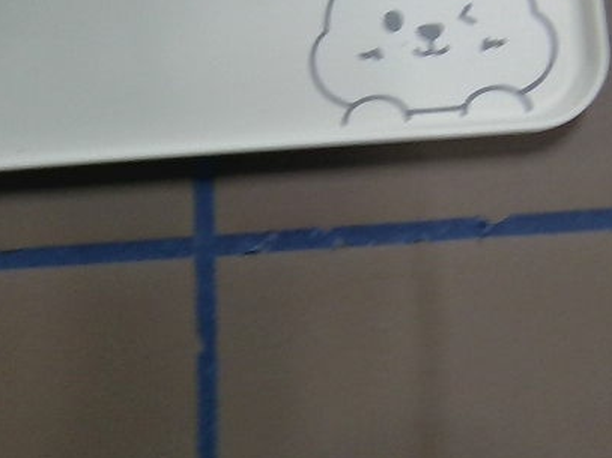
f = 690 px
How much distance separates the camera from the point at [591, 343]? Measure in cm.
Looks like 30.4 cm.
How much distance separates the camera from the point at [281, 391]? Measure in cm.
Looks like 31.1 cm.
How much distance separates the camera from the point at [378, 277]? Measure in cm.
Looks like 31.3 cm.
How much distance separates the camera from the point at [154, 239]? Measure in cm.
Looks like 32.3 cm.
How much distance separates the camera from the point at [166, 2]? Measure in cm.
Looks like 33.5 cm.
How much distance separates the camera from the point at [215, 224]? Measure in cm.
Looks like 32.2 cm.
